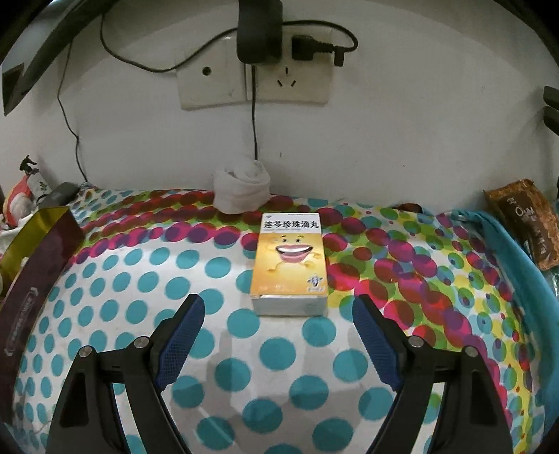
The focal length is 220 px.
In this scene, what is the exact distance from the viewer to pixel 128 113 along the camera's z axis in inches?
9.00

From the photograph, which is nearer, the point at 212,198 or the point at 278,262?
the point at 278,262

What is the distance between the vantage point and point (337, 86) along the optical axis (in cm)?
18.2

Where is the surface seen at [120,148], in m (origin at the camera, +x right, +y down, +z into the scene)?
(-0.255, -0.131, 0.269)

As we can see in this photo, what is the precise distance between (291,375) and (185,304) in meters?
0.082

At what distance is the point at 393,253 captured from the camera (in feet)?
0.633

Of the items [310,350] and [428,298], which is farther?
[428,298]

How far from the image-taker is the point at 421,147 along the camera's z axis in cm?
20.0

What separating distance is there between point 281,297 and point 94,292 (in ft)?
0.650

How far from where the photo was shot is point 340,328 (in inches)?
5.54

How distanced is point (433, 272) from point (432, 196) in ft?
0.382

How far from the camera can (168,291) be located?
168 millimetres

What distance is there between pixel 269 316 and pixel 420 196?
23.5 centimetres

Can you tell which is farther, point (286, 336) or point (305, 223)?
point (305, 223)

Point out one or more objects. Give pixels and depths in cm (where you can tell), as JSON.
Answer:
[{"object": "wall socket plate", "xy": [269, 85], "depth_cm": 19.0}, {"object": "black adapter", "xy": [259, 30]}, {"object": "polka-dot cloth-covered bench", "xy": [136, 281], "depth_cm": 17.4}, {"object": "rolled white sock", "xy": [241, 190], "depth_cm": 22.0}]

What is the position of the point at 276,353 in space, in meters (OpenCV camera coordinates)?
(-0.002, 0.085, 0.129)

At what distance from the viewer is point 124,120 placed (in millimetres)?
237

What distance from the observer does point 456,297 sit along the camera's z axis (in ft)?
0.481
